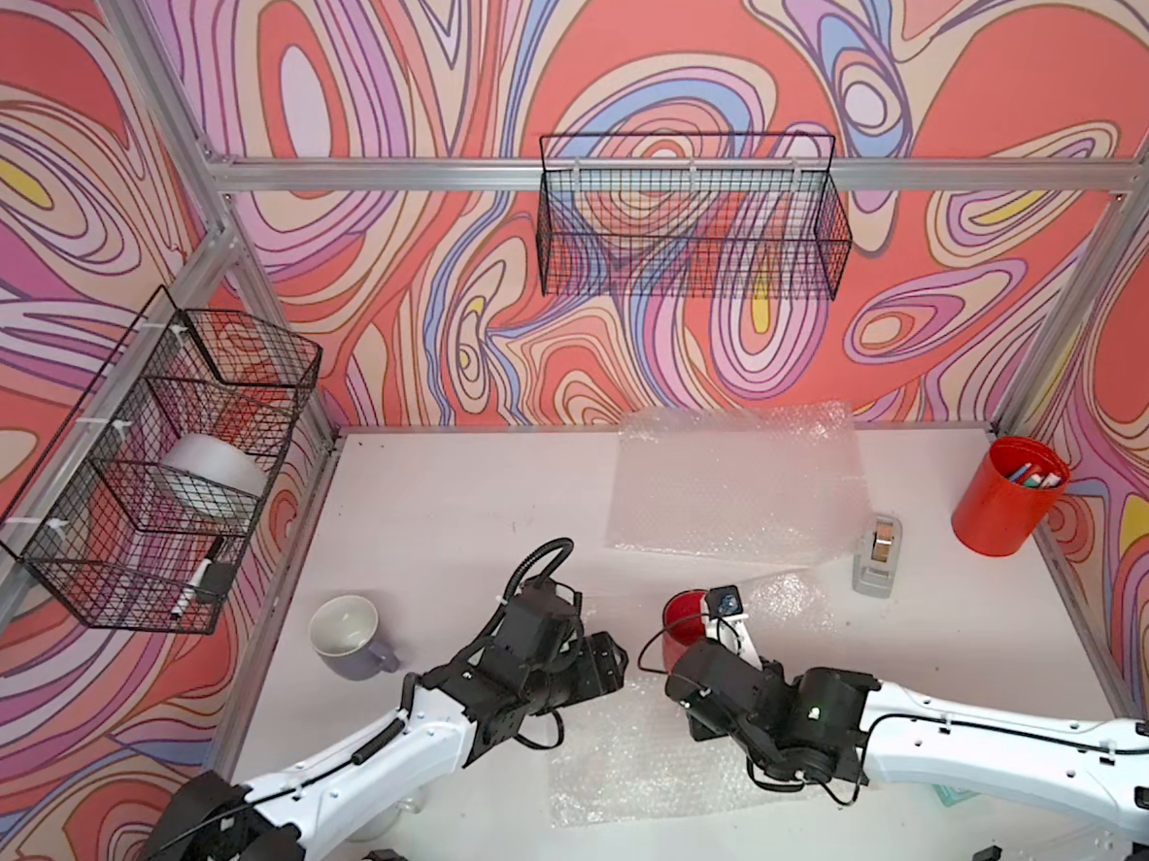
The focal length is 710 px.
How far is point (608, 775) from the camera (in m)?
0.854
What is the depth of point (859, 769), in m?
0.531
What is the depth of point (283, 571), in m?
1.099
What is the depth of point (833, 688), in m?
0.561
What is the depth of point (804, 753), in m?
0.544
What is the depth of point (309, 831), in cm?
44.3
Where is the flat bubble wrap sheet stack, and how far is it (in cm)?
(788, 476), 114.7 cm
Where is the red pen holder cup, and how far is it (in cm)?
(1003, 508), 98.8 cm
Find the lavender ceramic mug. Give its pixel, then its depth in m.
(352, 650), 0.873 m
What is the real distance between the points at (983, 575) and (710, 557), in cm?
39.9
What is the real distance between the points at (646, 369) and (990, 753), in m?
0.830
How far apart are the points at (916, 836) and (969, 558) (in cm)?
42.4
